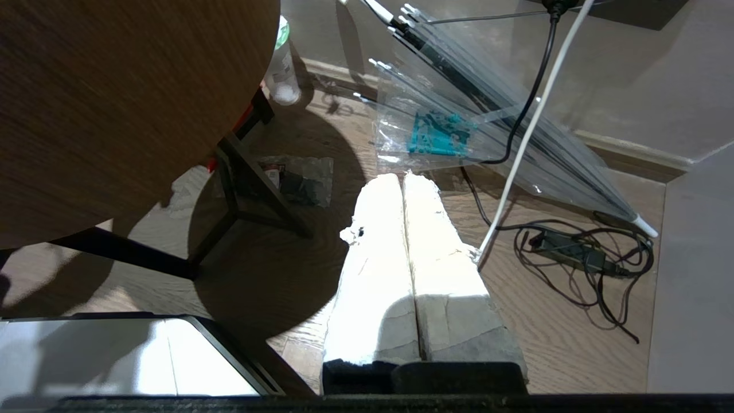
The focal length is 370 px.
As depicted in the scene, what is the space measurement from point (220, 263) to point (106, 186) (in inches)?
19.29

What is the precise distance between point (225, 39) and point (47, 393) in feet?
1.438

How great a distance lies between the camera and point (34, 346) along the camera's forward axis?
0.416m

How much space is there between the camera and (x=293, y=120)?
782mm

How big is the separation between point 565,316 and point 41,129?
728 mm

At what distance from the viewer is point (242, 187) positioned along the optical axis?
73.1cm

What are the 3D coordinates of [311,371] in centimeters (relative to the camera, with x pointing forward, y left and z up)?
(64.3, 9.4, -28.1)

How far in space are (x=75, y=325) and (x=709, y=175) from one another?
94.0cm

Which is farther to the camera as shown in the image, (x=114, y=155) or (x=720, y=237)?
(x=720, y=237)

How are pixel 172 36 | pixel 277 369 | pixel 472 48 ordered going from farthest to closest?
pixel 277 369 > pixel 472 48 > pixel 172 36

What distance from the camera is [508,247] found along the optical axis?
678 mm

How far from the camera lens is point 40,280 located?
27.92 inches

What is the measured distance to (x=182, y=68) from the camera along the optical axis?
21.6cm

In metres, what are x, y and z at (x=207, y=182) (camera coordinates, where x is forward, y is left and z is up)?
(0.752, 0.321, 0.056)

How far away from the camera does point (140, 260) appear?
511mm

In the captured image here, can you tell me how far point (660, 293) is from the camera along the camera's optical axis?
2.100 ft

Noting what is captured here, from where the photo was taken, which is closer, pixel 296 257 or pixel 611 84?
pixel 611 84
